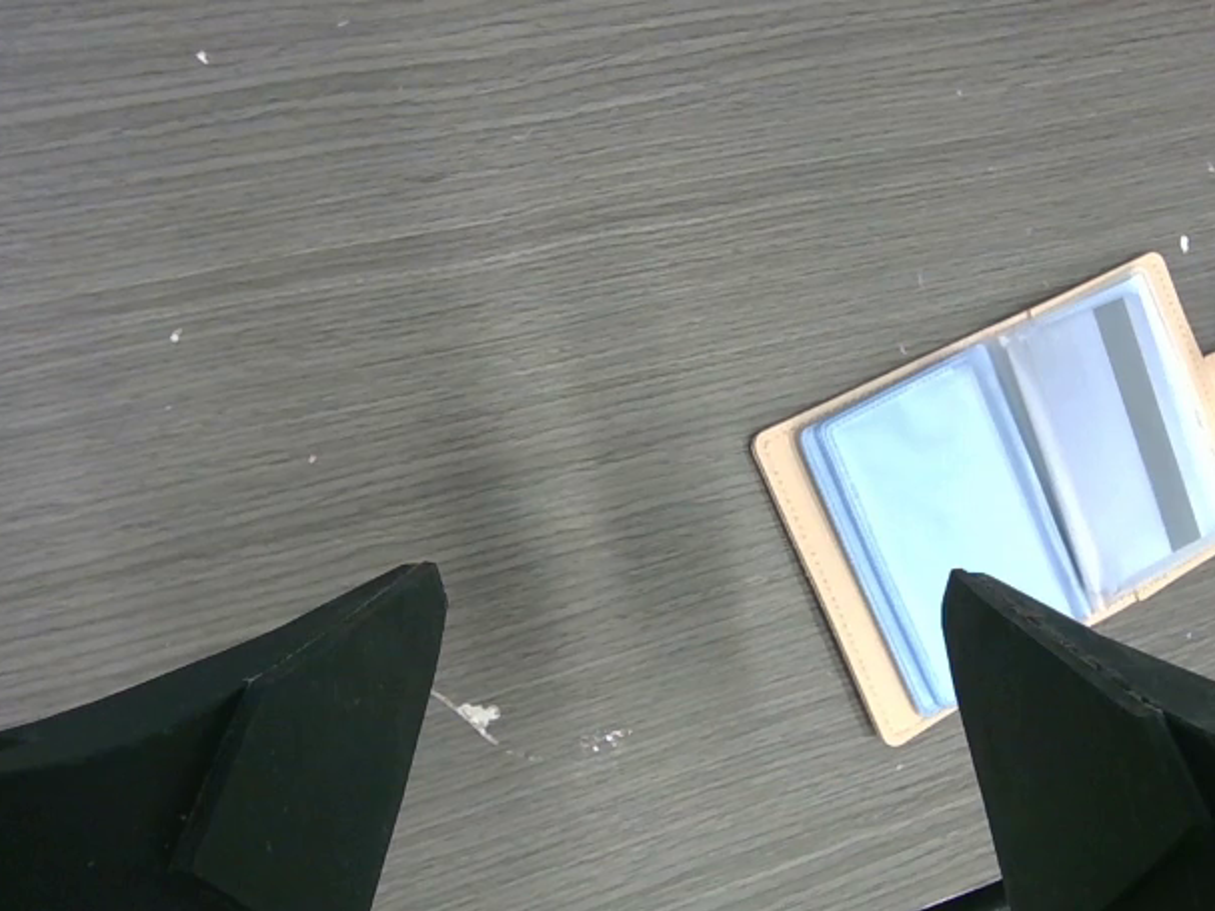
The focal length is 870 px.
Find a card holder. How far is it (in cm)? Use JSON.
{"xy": [1027, 461], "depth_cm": 27.3}
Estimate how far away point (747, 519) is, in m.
0.258
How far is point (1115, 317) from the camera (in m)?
0.282
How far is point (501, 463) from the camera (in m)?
0.241
